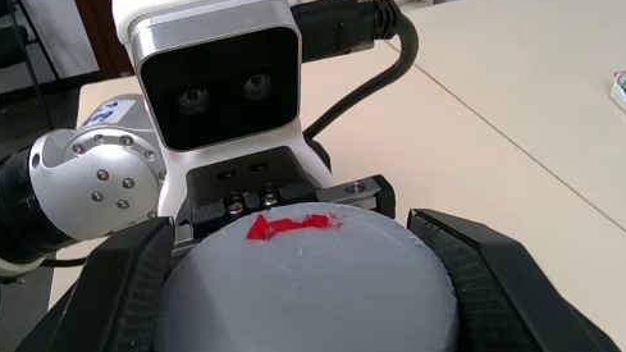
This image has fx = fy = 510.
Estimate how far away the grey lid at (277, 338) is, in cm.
7.5
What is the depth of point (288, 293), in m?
0.08
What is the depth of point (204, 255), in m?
0.09
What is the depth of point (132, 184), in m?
0.23
